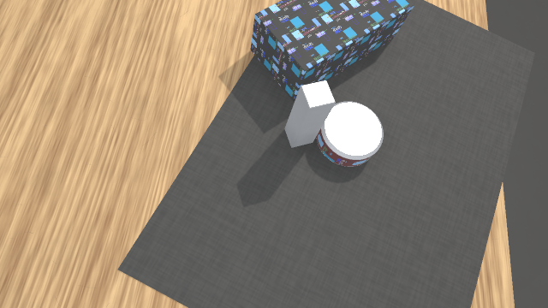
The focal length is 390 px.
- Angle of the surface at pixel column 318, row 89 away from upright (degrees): 90
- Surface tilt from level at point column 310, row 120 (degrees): 90
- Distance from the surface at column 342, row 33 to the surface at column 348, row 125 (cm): 12
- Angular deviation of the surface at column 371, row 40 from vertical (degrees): 0
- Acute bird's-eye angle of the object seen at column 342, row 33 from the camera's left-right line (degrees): 37
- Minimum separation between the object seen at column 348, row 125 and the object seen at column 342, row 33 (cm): 4
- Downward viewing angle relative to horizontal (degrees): 67
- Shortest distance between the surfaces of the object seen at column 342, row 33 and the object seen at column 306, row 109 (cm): 4
